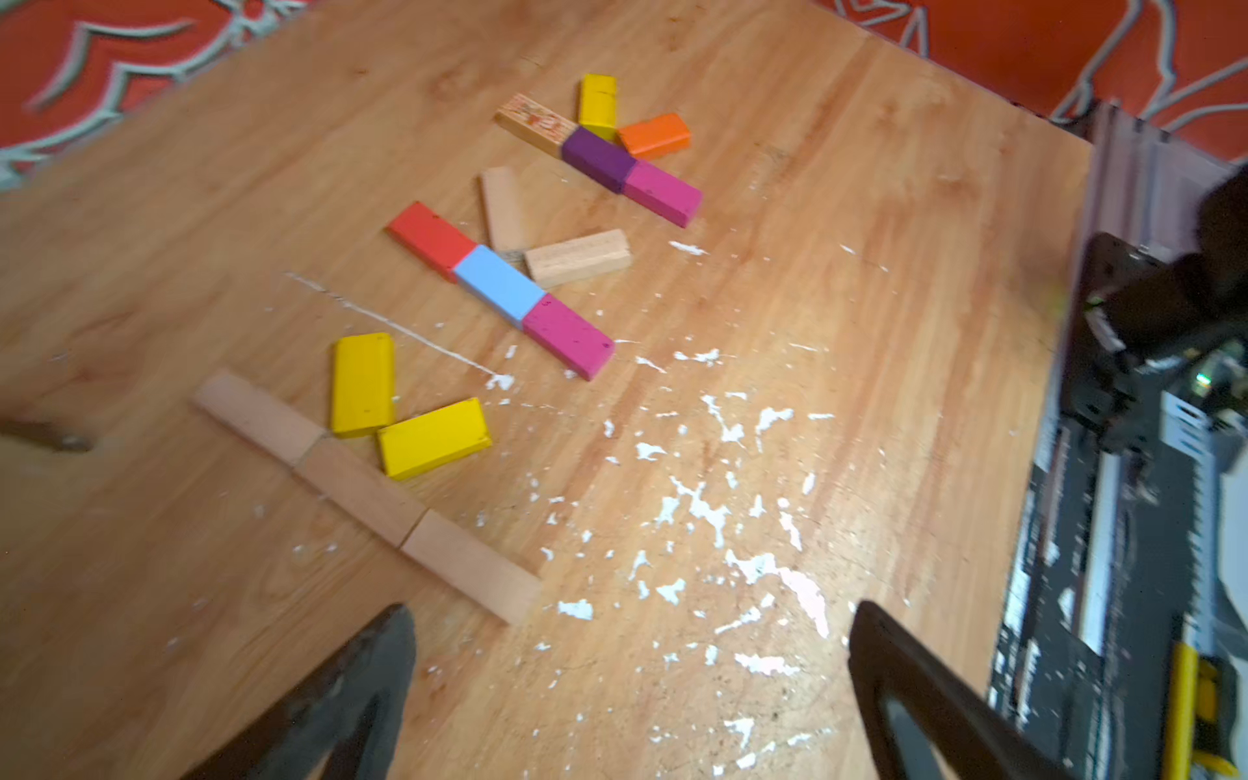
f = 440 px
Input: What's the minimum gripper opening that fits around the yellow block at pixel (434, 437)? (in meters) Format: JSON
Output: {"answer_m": 0.032}
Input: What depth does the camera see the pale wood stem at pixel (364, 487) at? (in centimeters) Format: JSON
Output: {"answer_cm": 24.9}
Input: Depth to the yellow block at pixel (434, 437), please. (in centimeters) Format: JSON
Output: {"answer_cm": 26.2}
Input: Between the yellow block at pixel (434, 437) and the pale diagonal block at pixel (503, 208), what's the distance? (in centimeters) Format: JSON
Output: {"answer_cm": 17.0}
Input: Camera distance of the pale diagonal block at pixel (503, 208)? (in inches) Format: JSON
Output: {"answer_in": 13.1}
